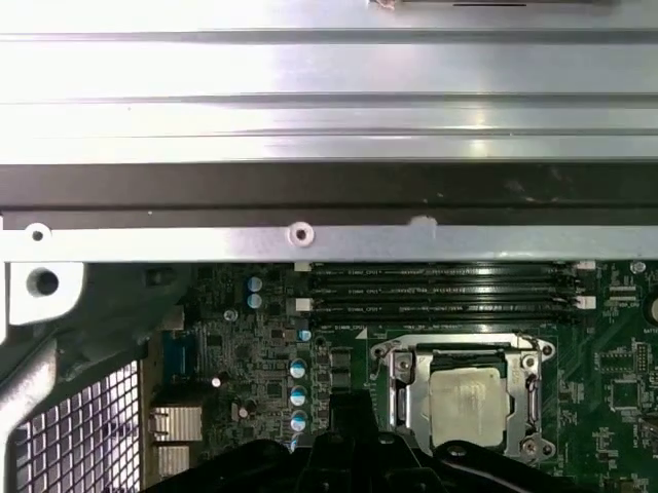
### So how far away from us is point (544, 122) in this picture in centimetres?
The depth is 25 cm.

### How much extra depth does point (604, 303) have over point (122, 302) in centimetres?
Roughly 10 cm.

### Say the depth of point (633, 17). In centimetres, please.
About 25 cm from the camera.

### Point (378, 188) further away than point (485, 362)? Yes or no?
no

### What's the range from the camera to point (139, 36) in centimetres?
Maybe 25 cm.

